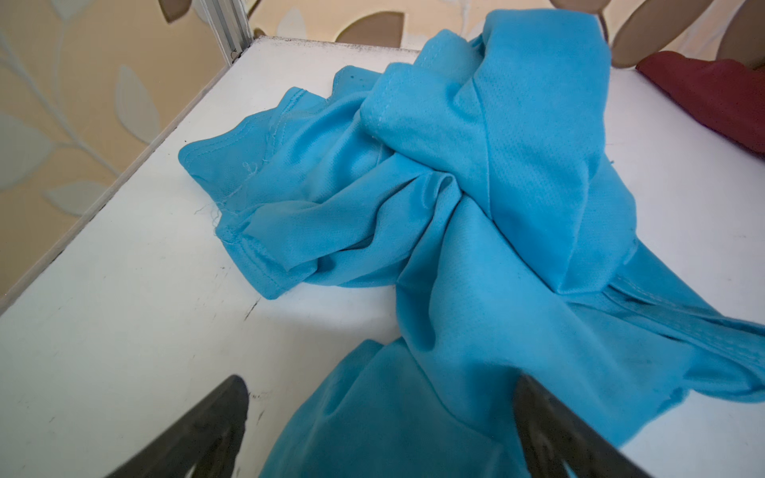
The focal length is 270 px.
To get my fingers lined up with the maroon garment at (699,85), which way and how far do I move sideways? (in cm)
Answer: That's 32.5 centimeters right.
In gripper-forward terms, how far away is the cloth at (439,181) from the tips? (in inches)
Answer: Around 3.0 inches to go.
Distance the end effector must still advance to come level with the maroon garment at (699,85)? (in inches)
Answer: 9.4 inches more.
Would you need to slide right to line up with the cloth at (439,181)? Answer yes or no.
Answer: yes
